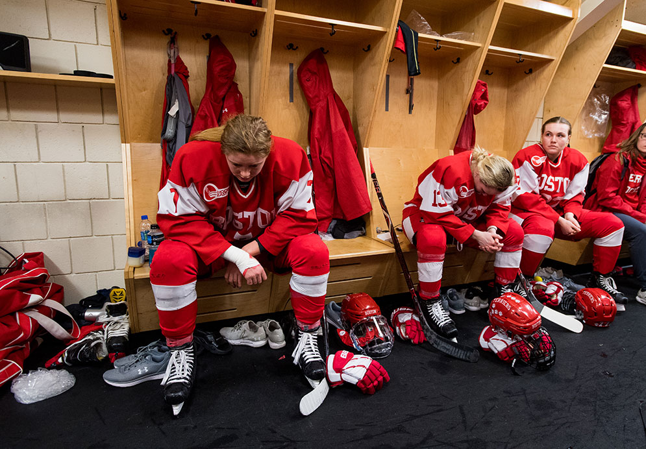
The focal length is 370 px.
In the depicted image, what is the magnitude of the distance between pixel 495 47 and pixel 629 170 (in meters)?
1.28

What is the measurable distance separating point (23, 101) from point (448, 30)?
2622 mm

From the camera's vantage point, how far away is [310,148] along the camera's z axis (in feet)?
7.54

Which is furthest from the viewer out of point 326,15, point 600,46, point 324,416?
point 600,46

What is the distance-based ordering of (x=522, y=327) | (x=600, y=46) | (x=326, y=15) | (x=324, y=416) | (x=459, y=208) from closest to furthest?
(x=324, y=416), (x=522, y=327), (x=459, y=208), (x=326, y=15), (x=600, y=46)

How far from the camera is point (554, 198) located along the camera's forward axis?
240 centimetres

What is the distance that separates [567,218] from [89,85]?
2878 millimetres

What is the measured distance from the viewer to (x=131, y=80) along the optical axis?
198cm

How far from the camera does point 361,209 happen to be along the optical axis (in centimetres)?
221

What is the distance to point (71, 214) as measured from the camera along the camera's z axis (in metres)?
1.98

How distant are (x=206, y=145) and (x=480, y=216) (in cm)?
152

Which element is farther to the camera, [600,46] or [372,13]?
[600,46]

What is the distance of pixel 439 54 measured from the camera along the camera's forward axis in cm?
258

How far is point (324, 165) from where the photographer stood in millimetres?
2262

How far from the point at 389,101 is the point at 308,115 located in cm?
62

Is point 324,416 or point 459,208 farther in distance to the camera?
point 459,208

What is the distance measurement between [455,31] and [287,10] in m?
1.19

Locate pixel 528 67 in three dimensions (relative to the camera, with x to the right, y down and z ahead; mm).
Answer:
(1542, -1183, 2754)

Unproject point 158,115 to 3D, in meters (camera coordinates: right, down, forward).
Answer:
(-0.91, -0.61, 2.04)

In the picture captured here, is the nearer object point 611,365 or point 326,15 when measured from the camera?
point 611,365

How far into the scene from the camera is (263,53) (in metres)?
1.87

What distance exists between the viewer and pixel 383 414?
4.18 feet

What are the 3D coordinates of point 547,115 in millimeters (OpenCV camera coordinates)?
(1888, -914, 3080)
